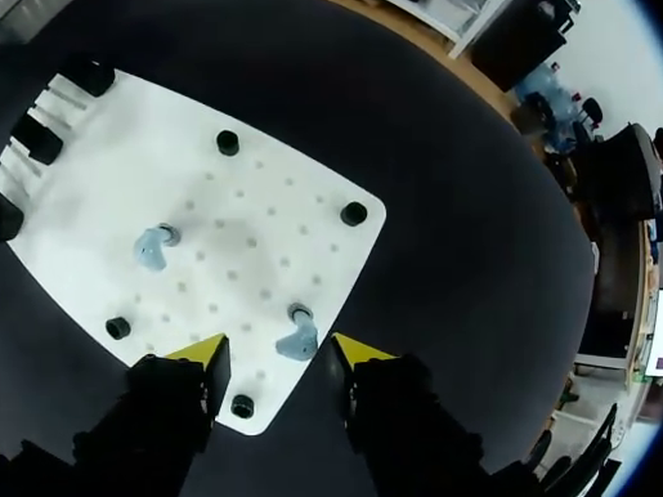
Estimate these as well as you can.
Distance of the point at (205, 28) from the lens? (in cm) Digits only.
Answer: 15.1
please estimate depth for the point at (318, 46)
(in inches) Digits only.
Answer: 6.8
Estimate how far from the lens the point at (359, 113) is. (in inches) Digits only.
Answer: 6.8
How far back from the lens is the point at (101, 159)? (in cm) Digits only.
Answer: 11.9
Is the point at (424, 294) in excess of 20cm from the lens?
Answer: No.
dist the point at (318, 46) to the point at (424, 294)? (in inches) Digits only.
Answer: 7.8
